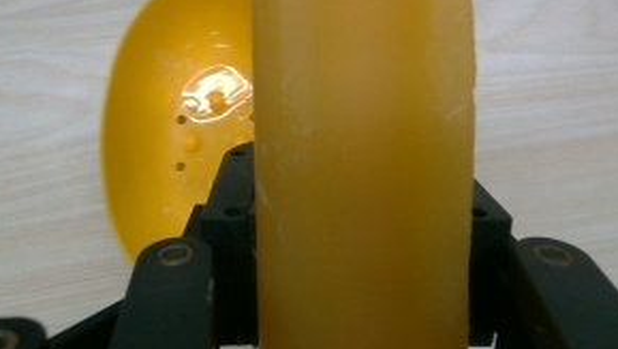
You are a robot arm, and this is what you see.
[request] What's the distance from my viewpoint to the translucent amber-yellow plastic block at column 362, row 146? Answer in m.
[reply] 0.063 m
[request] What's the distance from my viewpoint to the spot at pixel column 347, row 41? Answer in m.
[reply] 0.061 m
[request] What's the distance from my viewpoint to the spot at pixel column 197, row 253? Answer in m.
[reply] 0.075 m
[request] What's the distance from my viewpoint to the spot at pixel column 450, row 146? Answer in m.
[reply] 0.066 m
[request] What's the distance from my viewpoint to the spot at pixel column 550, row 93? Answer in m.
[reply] 0.248 m
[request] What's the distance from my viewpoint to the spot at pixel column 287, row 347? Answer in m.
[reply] 0.072 m
